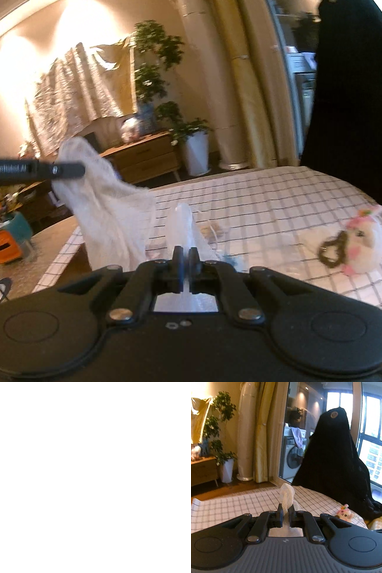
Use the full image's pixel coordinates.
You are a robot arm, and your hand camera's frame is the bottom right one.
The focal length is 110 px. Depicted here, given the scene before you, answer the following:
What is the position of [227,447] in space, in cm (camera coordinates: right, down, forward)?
(-96.7, -50.2, 159.6)

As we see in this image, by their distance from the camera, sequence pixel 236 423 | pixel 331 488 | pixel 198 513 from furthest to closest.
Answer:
1. pixel 236 423
2. pixel 331 488
3. pixel 198 513

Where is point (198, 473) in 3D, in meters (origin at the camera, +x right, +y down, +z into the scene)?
(-1.257, -0.072, 1.220)

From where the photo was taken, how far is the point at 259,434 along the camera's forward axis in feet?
5.052

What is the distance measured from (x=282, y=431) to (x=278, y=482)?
33.04 inches

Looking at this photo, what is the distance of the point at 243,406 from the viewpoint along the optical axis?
1.345 metres

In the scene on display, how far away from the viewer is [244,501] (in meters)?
0.610

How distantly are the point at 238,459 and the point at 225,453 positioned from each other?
9.69 inches

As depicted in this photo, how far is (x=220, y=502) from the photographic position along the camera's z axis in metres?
0.554

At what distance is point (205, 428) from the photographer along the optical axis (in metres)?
1.191

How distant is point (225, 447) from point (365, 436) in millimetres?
2892

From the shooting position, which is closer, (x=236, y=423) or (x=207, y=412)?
(x=207, y=412)

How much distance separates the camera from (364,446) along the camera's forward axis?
206.7cm

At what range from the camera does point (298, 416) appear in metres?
2.168

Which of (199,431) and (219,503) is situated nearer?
(219,503)

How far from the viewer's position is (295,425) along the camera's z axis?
2.065 metres

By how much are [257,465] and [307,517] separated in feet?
5.524

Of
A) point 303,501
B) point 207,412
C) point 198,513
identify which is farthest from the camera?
point 207,412

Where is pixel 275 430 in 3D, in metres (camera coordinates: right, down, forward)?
(-0.162, -0.707, 1.562)

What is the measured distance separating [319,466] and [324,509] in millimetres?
382

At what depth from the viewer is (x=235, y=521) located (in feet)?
0.252

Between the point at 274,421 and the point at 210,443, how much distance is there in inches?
43.22

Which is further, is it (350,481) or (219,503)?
(350,481)
